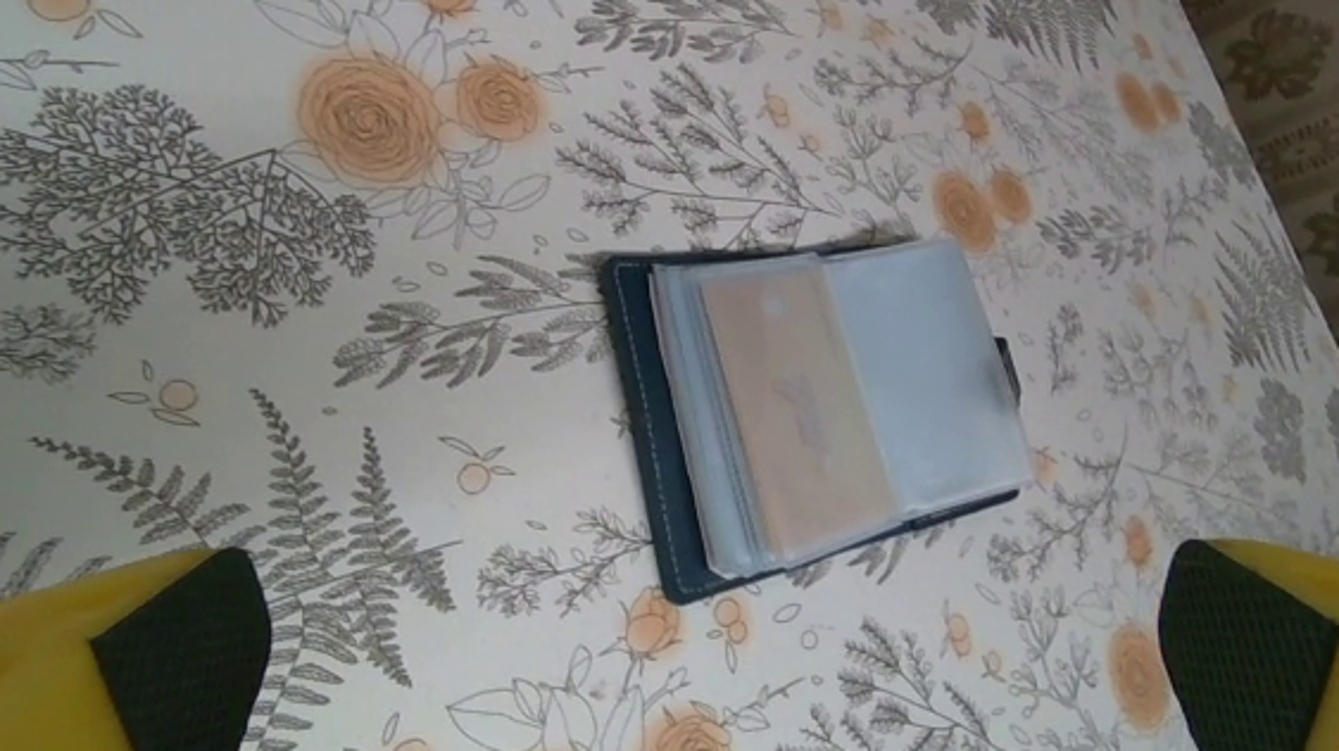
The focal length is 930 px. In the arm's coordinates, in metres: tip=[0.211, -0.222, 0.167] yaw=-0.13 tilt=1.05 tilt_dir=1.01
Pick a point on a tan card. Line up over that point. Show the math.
Tan card: at (797, 402)
Going straight down, the gripper lands at: (308, 654)
Error right in the image ≈ 0.135 m
Error up in the image ≈ 0.076 m
Image right, in the arm's axes = (cos(yaw), sin(yaw)) = (cos(-0.13), sin(-0.13)) = (0.992, -0.130)
Image up, in the arm's axes = (-sin(yaw), cos(yaw)) = (0.130, 0.992)
Move = error right × image right + error up × image up = 0.135 × (0.992, -0.130) + 0.076 × (0.130, 0.992) = (0.144, 0.058) m
New position = tip + move = (0.211, -0.222) + (0.144, 0.058) = (0.355, -0.164) m
Length of the move = √(0.144² + 0.058²) = 0.155 m
Lined up before moving (within 0.02 m)? 0.155 ≥ 0.02, so no
